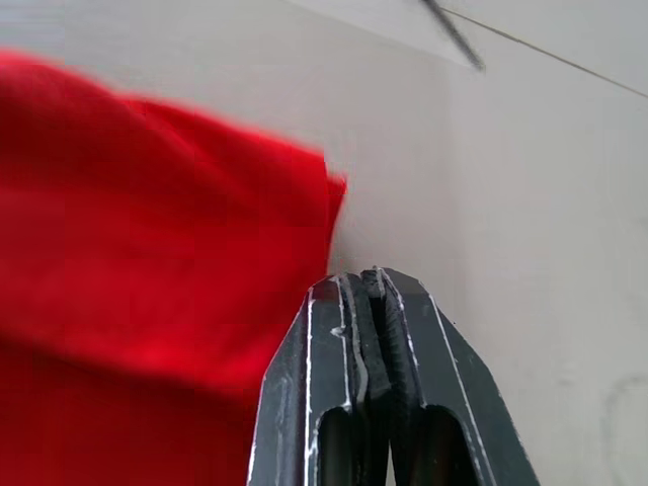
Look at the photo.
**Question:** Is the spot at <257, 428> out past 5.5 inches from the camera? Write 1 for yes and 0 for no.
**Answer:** 0

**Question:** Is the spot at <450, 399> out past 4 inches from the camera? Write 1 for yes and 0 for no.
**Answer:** 0

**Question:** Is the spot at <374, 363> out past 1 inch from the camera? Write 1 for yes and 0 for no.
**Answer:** 1

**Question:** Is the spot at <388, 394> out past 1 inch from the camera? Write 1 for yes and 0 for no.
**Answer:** 1

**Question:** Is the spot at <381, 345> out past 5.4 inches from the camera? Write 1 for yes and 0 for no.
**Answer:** 0

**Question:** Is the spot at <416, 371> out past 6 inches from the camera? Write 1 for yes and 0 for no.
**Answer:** 0

